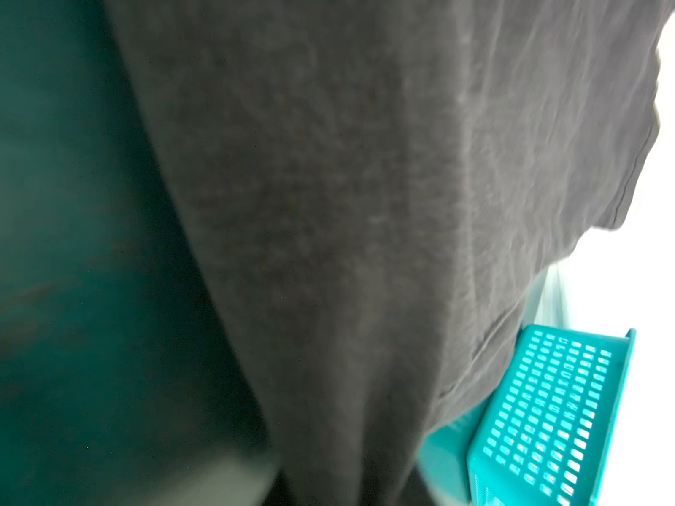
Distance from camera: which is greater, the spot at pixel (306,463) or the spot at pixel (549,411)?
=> spot at pixel (549,411)
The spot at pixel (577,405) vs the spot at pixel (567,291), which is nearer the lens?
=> spot at pixel (577,405)
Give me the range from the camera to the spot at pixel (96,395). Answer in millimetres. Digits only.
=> 52
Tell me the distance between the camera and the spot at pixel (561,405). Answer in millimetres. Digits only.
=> 306
